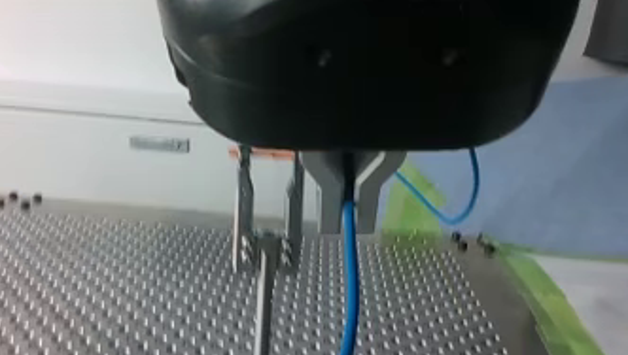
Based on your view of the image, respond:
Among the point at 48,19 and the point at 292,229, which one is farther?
the point at 48,19

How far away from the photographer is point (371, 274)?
54.9cm

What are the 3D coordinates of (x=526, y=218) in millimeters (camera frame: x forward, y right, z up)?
(851, 312, -60)

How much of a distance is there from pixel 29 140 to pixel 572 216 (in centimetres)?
99.3

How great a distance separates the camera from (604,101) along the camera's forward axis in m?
1.026

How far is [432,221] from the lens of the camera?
2.309 ft

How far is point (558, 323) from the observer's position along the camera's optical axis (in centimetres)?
48.2

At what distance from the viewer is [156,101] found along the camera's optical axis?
1.241m

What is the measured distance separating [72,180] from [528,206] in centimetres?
85.6

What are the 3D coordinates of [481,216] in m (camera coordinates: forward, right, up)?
(0.867, 0.251, -0.058)

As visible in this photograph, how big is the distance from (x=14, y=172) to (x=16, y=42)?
1.147 ft

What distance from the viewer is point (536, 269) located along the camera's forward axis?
600 mm

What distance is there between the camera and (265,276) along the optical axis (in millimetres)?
276

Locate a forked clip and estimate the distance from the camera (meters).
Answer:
(263,244), 0.271 meters

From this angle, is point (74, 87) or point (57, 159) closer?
point (57, 159)

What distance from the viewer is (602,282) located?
58.9cm

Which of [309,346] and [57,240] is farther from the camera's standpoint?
[57,240]

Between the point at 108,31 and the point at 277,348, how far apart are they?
1103 millimetres

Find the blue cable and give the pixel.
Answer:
(352, 318)
